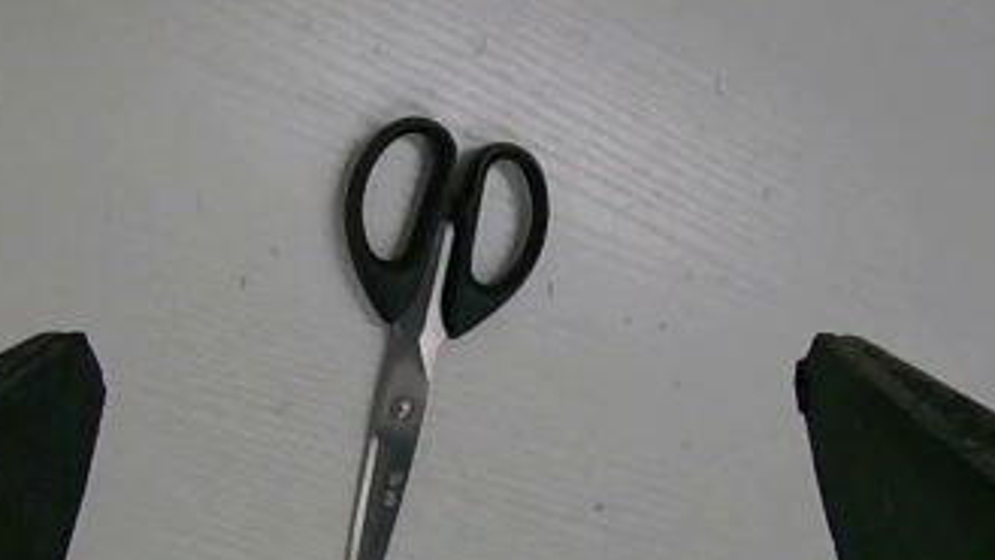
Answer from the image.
Prompt: The scissors at pixel (430, 301) within 40 centimeters of the fingers' ends? True or false?
Response: True.

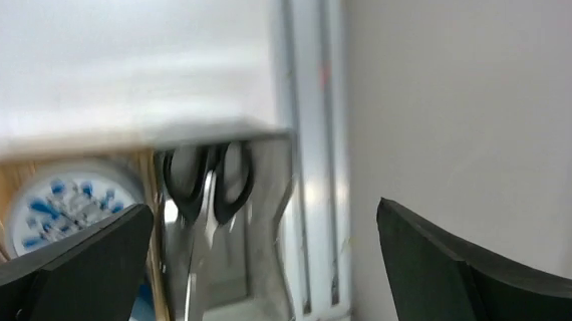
Prompt: The scissors at pixel (206, 199) within 20 centimeters of the fingers' ends? True or false?
Response: True.

